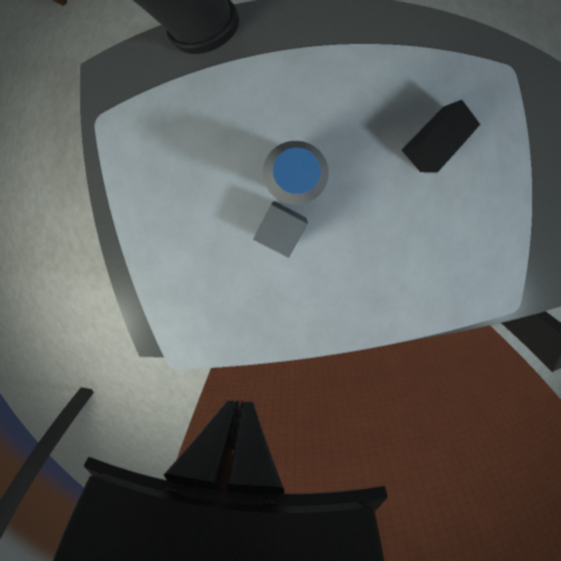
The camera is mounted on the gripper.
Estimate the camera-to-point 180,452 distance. 478 mm
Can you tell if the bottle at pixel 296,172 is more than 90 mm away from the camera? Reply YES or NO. YES
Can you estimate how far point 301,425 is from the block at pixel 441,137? 591 mm
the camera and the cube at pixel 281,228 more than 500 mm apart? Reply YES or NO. NO
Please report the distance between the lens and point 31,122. 887 mm
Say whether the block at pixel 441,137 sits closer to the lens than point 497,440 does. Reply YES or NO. YES
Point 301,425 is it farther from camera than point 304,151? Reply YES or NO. YES
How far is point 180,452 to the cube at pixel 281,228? 535 mm
